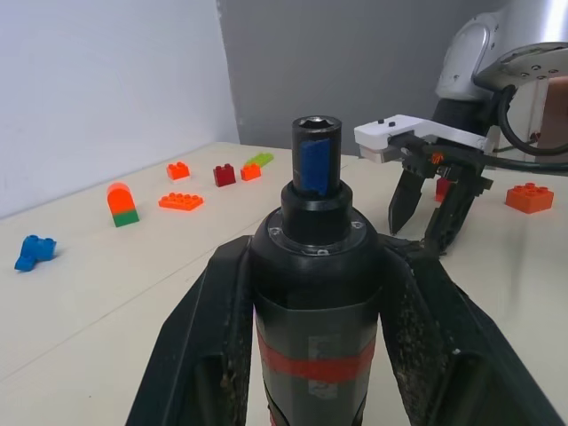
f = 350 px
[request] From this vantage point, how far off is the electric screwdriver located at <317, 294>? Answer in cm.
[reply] 7.5 cm
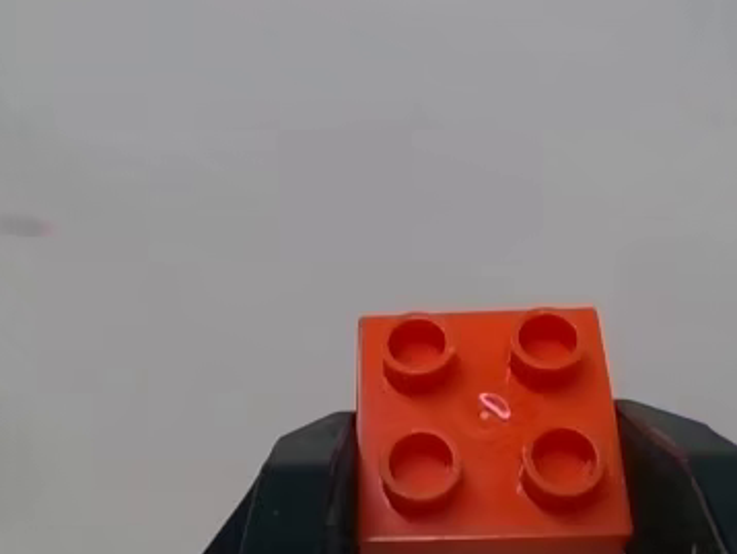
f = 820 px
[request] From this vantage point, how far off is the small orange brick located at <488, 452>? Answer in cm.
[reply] 8.7 cm
